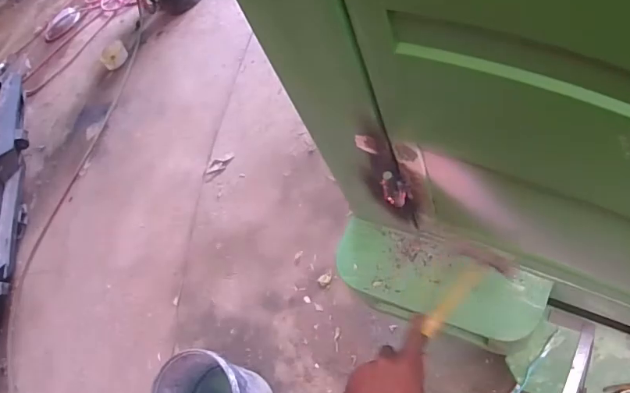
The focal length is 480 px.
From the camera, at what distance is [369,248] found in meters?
0.857

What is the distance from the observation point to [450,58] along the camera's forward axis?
0.404 m

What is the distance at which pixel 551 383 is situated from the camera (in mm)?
856

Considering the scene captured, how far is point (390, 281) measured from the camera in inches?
32.23

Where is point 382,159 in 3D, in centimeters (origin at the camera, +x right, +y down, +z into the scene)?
(8.9, -5.0, 64.3)

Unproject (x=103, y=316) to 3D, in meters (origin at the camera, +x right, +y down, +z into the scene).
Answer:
(-0.887, 0.415, 1.776)

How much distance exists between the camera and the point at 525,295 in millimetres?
733

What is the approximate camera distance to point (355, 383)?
507mm

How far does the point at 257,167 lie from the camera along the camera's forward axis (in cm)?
189.9

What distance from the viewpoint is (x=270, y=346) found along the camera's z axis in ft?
5.033

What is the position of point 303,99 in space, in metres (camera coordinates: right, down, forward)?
(-0.019, -0.122, 0.593)

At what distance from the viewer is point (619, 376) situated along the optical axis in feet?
2.723
